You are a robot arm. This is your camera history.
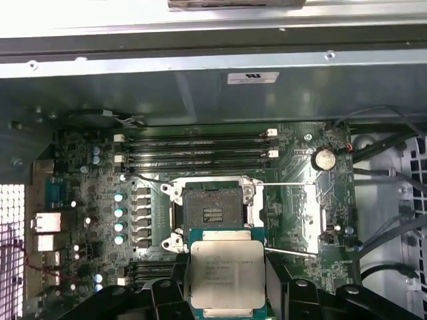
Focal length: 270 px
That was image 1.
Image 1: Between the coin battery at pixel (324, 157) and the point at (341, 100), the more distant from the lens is the coin battery at pixel (324, 157).
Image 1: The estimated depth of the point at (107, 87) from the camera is seventeen centimetres.
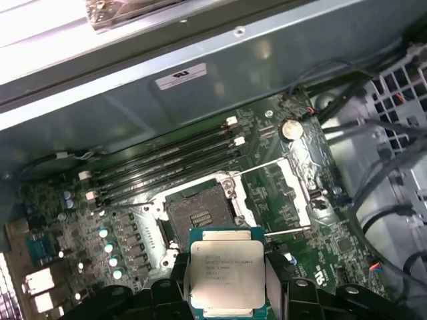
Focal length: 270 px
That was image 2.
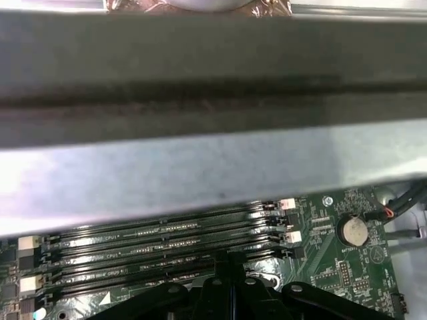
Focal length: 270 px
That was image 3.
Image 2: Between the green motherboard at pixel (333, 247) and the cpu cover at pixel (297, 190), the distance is seven centimetres.
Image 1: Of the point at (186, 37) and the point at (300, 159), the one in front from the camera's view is the point at (186, 37).
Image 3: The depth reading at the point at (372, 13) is twenty-six centimetres.
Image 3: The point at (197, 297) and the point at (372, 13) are thirty-one centimetres apart.
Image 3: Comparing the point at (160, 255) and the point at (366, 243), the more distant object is the point at (366, 243).
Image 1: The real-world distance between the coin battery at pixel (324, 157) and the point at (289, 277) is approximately seventeen centimetres.
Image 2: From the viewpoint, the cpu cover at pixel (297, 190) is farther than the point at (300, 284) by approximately fifteen centimetres.
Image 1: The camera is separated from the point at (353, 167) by twenty-eight centimetres.
